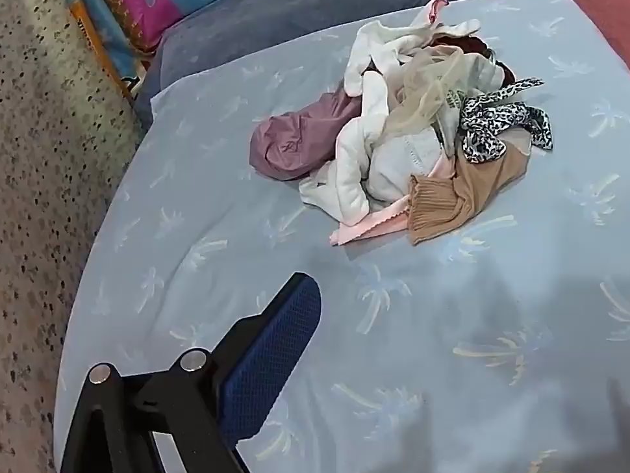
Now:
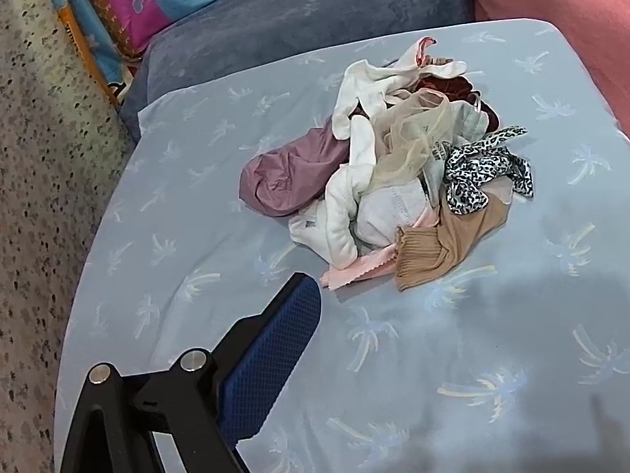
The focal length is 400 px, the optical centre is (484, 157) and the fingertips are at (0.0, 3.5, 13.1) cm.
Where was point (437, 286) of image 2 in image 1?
[453, 239]
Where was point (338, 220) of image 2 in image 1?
[349, 172]
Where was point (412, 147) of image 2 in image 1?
[425, 93]
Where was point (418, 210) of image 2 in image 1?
[432, 159]
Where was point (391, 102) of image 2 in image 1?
[404, 61]
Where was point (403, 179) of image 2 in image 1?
[416, 127]
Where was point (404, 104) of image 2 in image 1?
[418, 58]
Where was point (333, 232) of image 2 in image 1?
[344, 184]
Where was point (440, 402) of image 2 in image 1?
[456, 364]
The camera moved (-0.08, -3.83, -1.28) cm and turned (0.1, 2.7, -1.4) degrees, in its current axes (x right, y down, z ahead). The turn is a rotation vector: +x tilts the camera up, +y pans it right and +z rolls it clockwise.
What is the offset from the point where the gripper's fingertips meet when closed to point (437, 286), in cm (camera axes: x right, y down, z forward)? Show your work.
Same point in image 1: (453, 239)
Lens distortion: too large to triangulate
Estimated depth ≈ 28.5 cm
Right of the camera ≈ -3.5 cm
Down from the camera ≈ 9.6 cm
Offset = (right, down, depth) - fingertips = (-3.5, 9.6, 28.5) - (0.0, 3.5, 13.1) = (-3.5, 6.1, 15.4) cm
If I closed now, would that point be between the fingertips? no
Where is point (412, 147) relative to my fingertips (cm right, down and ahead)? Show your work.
Same point in image 1: (425, 93)
Lens distortion: small
With the camera's turn undone = (425, 93) rotated by (-0.1, -2.7, 1.4) degrees = (407, 92)
Shift in y = 92 - 147 = -55 px
Pixels from centre = 92 - 157 = -65 px
Depth = (focal length · move down - pixels from centre · move ahead) / shift = (400 · (-3.83) - (-65) · (-1.28)) / (-55) = (-1532 - 83.2) / (-55) = -1615.2 / (-55) = 29.4 cm
Right of the camera = (x - centre x) · depth / focal length = (412 - 484) · 29.4 / 400 = -5.3 cm
Down from the camera = (y - centre y) · depth / focal length = (147 - 157) · 29.4 / 400 = -0.7 cm
Offset = (right, down, depth) - fingertips = (-5.3, -0.7, 29.4) - (0.0, 3.5, 13.1) = (-5.3, -4.2, 16.3) cm
If I closed now, would that point be between the fingertips? no
